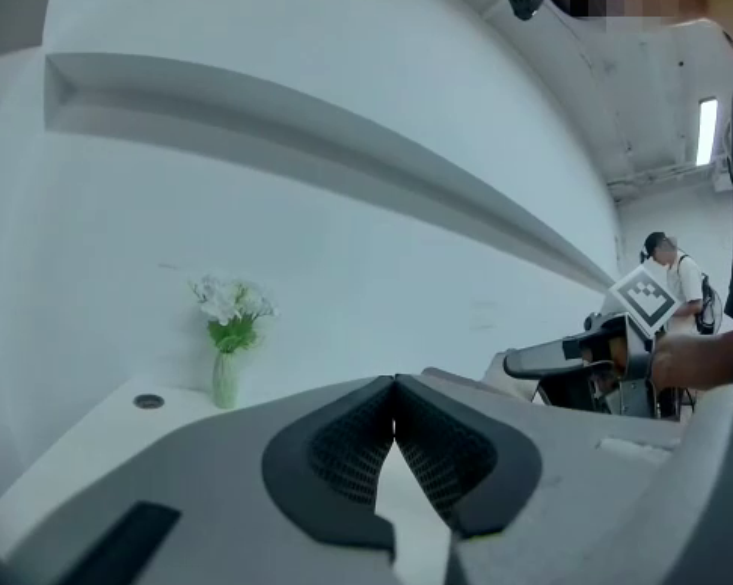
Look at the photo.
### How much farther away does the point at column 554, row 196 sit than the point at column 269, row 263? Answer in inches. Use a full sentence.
The front-to-back separation from the point at column 269, row 263 back to the point at column 554, row 196 is 15.2 inches.

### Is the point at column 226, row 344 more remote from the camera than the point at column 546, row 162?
no

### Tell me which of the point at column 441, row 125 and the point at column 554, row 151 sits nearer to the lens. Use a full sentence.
Depth-wise, of the point at column 441, row 125 and the point at column 554, row 151, the nearer is the point at column 441, row 125.

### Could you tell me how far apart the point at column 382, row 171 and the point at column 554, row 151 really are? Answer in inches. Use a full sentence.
The real-world distance between the point at column 382, row 171 and the point at column 554, row 151 is approximately 53.2 inches.

